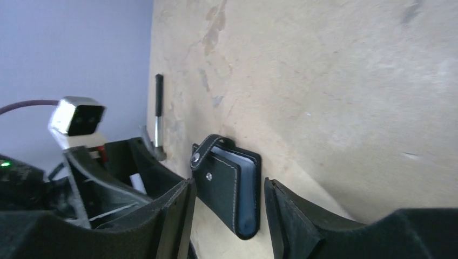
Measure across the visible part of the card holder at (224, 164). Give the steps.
Physical span ≈ 8.2 cm
Edge pixels: (224, 223), (226, 137)
Span in the image = √((226 − 224)² + (223 − 137)²) = 86 px
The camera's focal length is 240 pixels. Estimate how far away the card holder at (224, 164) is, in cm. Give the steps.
Depth = focal length × physical span / span in the image = 240 × 8.2 / 86 = 22.9 cm
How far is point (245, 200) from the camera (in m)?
0.203
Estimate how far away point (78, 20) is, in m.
0.457
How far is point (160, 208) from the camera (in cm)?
9.2
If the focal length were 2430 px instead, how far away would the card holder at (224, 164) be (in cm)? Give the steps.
Depth = focal length × physical span / span in the image = 2430 × 8.2 / 86 = 231.7 cm
